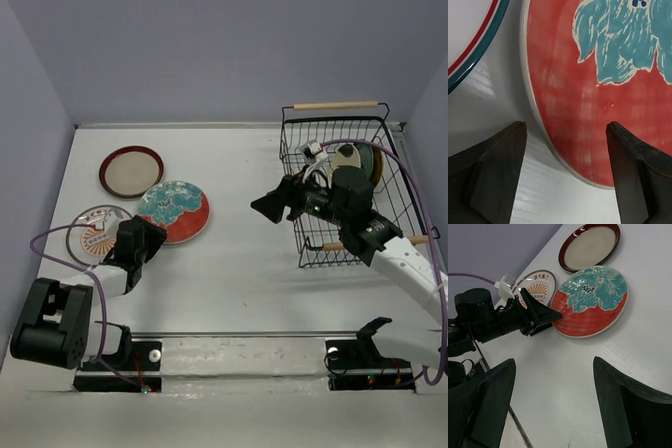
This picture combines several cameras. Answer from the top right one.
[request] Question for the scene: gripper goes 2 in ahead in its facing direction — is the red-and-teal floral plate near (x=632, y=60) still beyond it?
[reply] Yes
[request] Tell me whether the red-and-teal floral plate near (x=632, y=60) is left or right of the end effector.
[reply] right
